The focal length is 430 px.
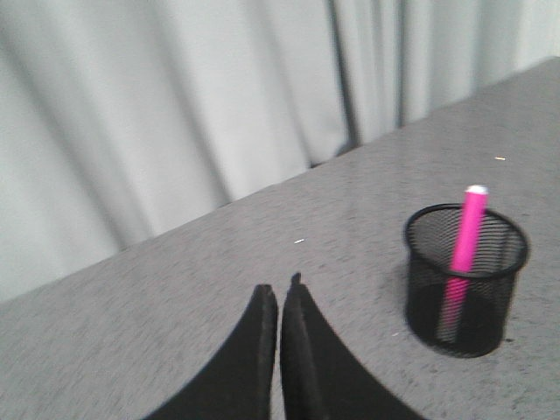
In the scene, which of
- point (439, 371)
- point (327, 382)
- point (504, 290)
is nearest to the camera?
point (327, 382)

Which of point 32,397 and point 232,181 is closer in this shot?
point 32,397

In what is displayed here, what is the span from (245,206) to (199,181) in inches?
2.67

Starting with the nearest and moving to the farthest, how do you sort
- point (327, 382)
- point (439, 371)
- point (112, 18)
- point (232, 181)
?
point (327, 382) → point (439, 371) → point (112, 18) → point (232, 181)

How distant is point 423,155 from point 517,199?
0.473 ft

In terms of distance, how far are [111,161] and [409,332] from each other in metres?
0.36

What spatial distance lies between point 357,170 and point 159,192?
0.27m

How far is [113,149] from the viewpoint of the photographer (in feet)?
1.55

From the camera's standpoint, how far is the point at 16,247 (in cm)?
46.9

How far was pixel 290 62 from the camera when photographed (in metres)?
0.58

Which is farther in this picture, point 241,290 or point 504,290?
point 241,290

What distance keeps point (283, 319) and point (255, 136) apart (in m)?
0.47

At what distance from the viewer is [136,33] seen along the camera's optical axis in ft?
1.45

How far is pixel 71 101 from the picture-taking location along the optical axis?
44.3cm

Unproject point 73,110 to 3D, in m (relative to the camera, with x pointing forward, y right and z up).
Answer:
(0.449, -0.214, 0.085)

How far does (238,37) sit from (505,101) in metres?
0.48

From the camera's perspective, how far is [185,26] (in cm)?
45.9

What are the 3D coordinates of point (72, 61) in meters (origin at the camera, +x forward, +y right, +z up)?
(0.412, -0.197, 0.124)

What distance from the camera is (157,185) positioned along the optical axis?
0.52m

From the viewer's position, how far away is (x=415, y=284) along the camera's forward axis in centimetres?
34.6

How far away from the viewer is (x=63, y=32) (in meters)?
0.39

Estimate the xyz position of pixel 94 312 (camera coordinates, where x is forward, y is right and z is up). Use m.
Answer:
(0.448, -0.191, -0.124)
